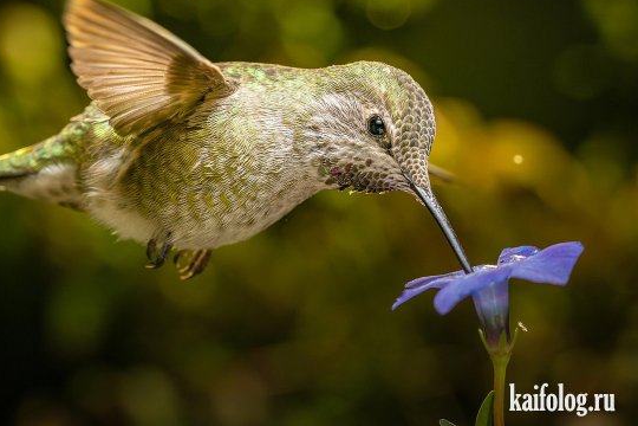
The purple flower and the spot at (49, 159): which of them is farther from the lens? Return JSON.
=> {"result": "spot at (49, 159)"}
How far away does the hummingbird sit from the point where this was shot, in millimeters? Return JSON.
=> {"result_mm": 287}
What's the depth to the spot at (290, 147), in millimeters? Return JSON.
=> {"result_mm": 279}
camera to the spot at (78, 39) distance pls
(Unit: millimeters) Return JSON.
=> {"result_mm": 255}
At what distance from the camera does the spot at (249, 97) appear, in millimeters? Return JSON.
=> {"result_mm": 290}
